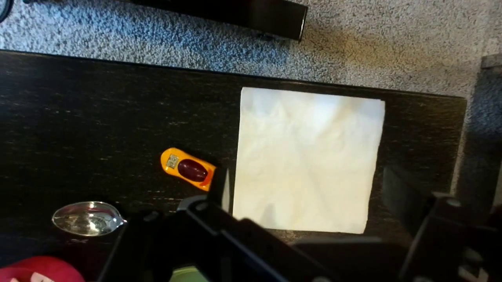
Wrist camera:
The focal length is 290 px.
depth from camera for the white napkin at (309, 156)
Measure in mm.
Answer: 337 mm
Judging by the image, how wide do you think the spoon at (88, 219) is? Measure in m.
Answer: 0.042 m
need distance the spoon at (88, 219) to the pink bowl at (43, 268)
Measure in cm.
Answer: 6.8 cm
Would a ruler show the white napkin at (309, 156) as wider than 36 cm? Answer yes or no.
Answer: no
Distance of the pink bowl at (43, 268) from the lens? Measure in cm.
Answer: 32.0 cm
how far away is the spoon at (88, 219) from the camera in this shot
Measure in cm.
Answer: 33.1 cm
